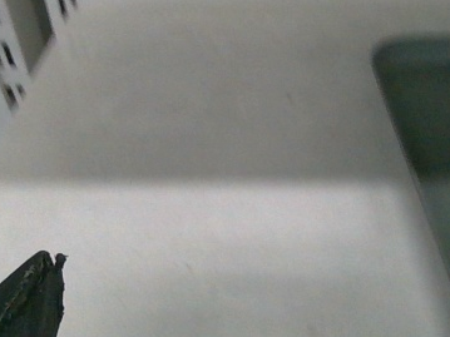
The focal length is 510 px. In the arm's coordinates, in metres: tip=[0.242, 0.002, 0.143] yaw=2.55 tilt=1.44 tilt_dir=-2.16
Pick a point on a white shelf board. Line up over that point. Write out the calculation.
White shelf board: pixel (221, 264)
Going straight down, the gripper lands: below the image
Gap right in the image ≈ -0.009 m
Gap up in the image ≈ 0.084 m
Image right, in the arm's axes = (cos(yaw), sin(yaw)) = (cos(2.55), sin(2.55)) = (-0.830, 0.558)
Image up, in the arm's axes = (-sin(yaw), cos(yaw)) = (-0.558, -0.830)
Move = gap right × image right + gap up × image up = -0.009 × (-0.830, 0.558) + 0.084 × (-0.558, -0.830) = (-0.039, -0.075) m
Goal = tip + move = (0.242, 0.002) + (-0.039, -0.075) = (0.203, -0.073) m
Distance to move = √((-0.039)² + (-0.075)²) = 0.085 m
Lined up before the move (within 0.02 m)? 0.085 ≥ 0.02, so no
